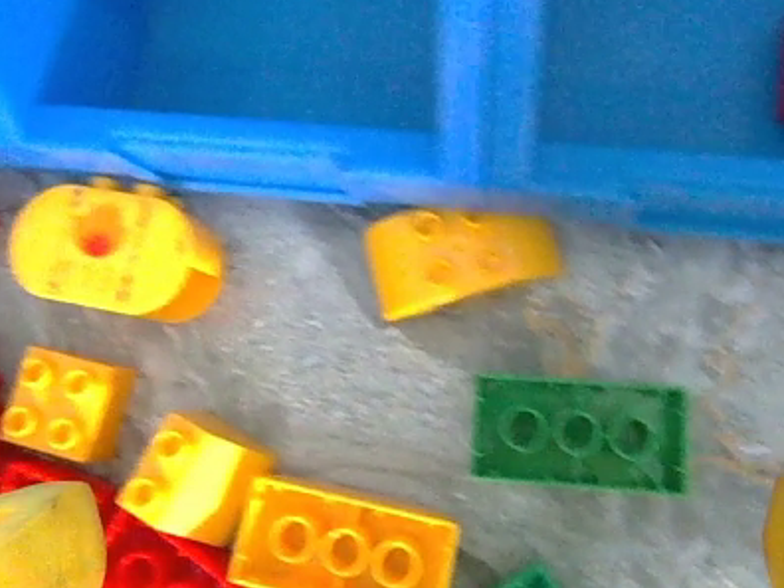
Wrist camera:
To touch the long yellow brick at [345, 551] and then the flat green brick at [579, 432], should the gripper travel to the left or right?
(a) left
(b) right
b
Along the image's horizontal, which way should someone push the long yellow brick at [345, 551] to move it toward the flat green brick at [579, 432], right or left?
(a) right
(b) left
a
